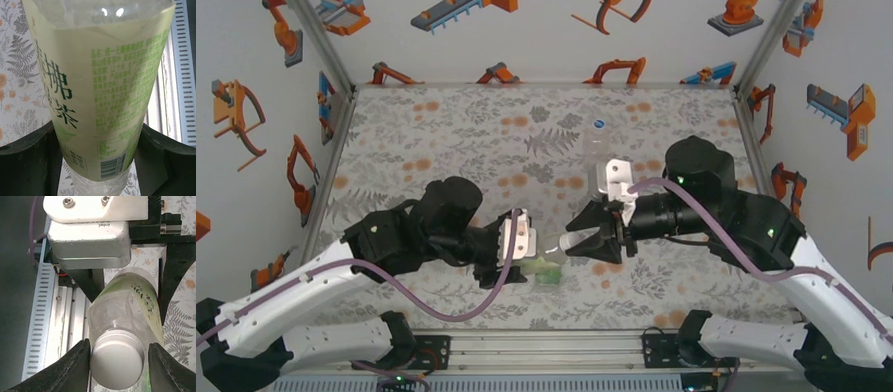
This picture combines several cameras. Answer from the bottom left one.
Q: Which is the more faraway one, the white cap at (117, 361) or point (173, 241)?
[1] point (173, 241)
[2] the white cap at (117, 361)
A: 1
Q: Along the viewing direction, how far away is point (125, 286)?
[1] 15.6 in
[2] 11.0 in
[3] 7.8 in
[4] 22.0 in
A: 3
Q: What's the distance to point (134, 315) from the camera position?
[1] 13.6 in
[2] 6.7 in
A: 2
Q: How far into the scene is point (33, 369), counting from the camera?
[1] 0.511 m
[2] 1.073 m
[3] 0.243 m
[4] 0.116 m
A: 1
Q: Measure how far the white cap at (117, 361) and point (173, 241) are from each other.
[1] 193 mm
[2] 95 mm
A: 2
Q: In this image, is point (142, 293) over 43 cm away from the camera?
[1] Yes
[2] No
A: 2
